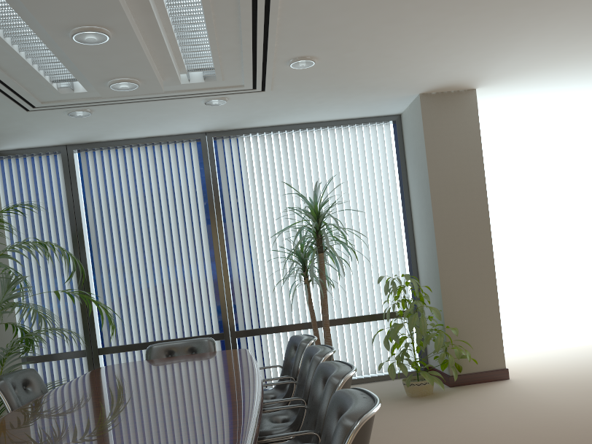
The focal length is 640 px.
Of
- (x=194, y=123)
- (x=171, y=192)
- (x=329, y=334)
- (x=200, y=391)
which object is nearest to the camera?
(x=200, y=391)

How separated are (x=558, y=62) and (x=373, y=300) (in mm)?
3157

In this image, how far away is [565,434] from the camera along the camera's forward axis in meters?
4.38

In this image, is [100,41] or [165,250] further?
[165,250]

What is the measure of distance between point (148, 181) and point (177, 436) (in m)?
5.07

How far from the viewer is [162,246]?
24.1 ft

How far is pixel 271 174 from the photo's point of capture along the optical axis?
751 centimetres

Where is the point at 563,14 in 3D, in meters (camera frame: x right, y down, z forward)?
(1.99, -1.53, 4.87)

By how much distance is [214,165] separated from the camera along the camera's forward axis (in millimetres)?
7356

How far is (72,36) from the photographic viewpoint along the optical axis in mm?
3800

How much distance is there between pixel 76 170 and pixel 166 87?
2240 mm

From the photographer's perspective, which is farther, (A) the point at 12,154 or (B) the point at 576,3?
(A) the point at 12,154

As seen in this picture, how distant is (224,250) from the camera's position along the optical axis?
728 centimetres

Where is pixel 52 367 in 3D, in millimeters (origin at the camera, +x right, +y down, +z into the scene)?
(-2732, 1628, 7204)

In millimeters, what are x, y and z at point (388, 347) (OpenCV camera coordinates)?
(910, 1235, 6228)

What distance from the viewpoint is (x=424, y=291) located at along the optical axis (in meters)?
7.19

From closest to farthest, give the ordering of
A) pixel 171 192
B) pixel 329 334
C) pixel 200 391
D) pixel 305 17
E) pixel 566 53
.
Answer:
pixel 200 391
pixel 305 17
pixel 566 53
pixel 329 334
pixel 171 192

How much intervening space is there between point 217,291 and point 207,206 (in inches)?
38.8

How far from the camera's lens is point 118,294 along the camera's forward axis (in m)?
7.32

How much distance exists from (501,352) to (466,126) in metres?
2.38

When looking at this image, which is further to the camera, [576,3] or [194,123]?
[194,123]

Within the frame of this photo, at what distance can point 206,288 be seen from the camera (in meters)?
7.39

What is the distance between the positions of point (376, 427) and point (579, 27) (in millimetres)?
3617
